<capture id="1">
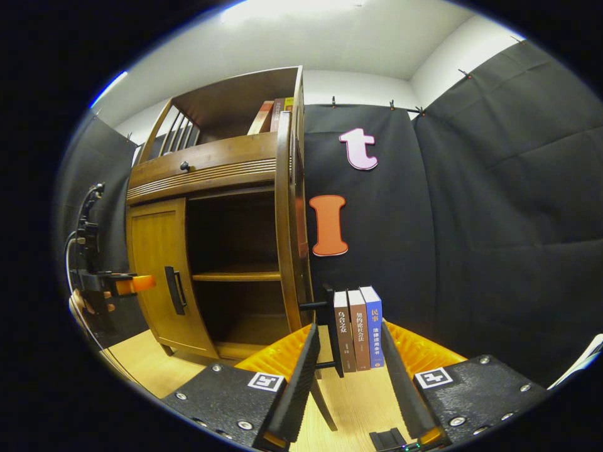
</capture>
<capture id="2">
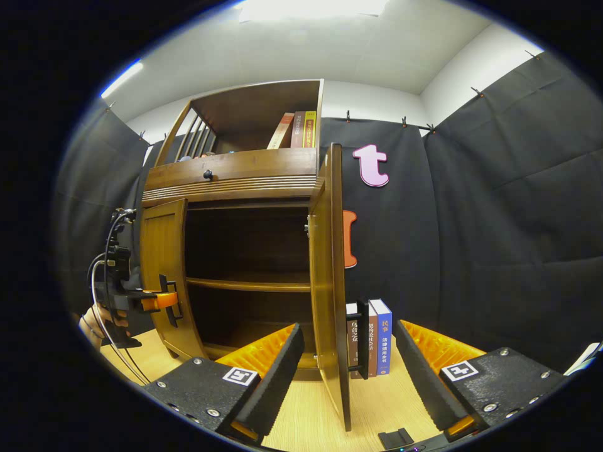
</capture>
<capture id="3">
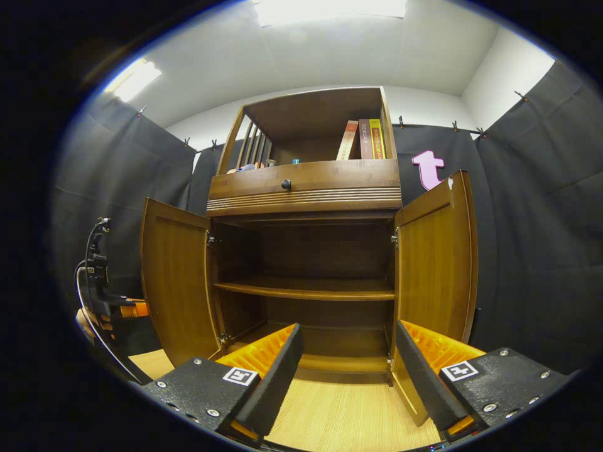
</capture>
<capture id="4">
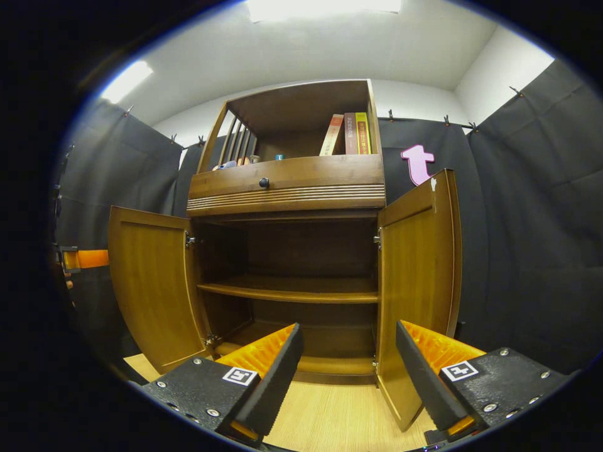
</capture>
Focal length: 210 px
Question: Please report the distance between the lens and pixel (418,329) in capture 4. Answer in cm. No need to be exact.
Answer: I'd estimate 11 cm.

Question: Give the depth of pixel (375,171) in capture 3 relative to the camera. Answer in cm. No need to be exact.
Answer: Around 49 cm.

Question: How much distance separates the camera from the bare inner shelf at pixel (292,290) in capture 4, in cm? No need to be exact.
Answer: The bare inner shelf at pixel (292,290) in capture 4 sits about 57 cm away.

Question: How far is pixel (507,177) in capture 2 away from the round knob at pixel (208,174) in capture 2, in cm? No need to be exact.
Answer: Best guess: 113 cm.

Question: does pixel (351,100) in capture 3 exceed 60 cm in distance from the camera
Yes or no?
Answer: yes

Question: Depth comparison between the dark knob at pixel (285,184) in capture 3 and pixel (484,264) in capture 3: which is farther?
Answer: Pixel (484,264) in capture 3 is farther.

